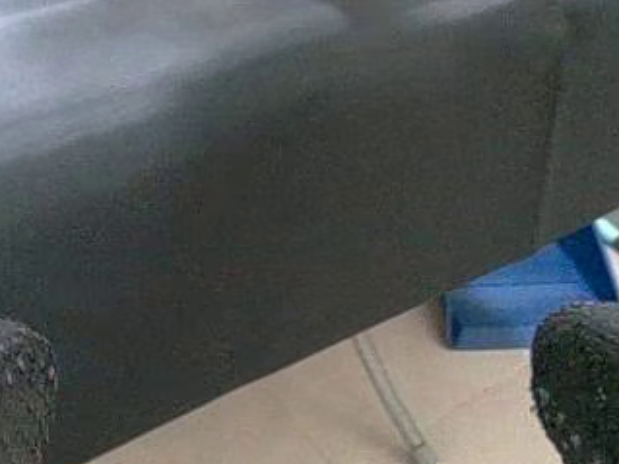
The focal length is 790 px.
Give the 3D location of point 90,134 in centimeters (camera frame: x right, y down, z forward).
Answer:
(-6.1, -2.7, 21.6)

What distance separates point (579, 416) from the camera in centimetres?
9.3

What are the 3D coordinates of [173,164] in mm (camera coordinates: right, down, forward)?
(-39, -19, 226)

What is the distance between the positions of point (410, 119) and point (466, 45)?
3.1 centimetres

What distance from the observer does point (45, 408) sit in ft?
0.312

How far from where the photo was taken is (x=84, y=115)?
0.717 feet

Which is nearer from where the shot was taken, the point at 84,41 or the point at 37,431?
the point at 37,431

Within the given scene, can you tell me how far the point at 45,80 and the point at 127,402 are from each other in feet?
0.346

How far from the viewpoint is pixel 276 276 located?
0.266 meters

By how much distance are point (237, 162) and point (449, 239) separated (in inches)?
4.23

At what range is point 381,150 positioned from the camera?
0.266 metres

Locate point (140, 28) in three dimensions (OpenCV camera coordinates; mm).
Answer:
(-53, -64, 248)

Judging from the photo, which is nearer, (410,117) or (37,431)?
(37,431)

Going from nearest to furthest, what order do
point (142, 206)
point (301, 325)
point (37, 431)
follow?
point (37, 431) → point (142, 206) → point (301, 325)

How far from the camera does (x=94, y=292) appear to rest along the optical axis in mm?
226

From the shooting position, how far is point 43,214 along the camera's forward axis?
0.685 ft

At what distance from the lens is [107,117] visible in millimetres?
220

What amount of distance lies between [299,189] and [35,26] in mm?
98

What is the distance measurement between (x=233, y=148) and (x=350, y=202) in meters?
0.052

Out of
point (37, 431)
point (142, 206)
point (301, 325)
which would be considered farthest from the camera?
point (301, 325)

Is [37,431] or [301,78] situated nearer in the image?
[37,431]

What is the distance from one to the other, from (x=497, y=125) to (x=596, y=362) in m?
0.211

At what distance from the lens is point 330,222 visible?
0.268 meters
